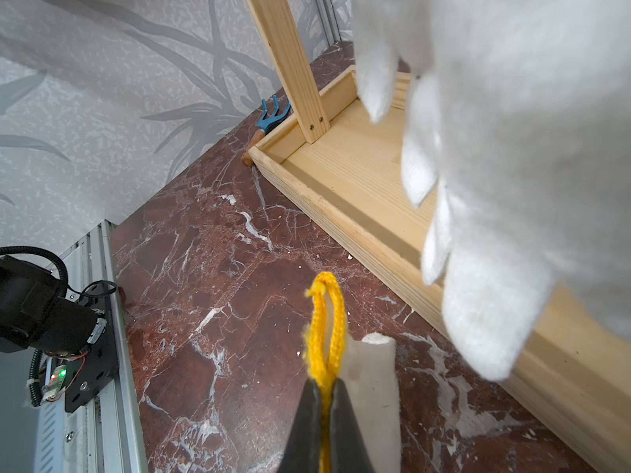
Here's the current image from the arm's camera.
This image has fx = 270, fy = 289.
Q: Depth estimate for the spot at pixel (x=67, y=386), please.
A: 14.2 inches
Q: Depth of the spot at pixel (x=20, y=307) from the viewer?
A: 12.6 inches
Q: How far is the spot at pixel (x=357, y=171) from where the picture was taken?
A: 15.0 inches
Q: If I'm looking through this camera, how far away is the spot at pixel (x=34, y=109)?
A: 19.6 inches
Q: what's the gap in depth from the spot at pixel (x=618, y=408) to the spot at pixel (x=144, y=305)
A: 9.6 inches
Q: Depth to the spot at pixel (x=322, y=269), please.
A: 12.5 inches
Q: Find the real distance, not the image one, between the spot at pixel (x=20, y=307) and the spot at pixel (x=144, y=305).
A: 5.0 inches
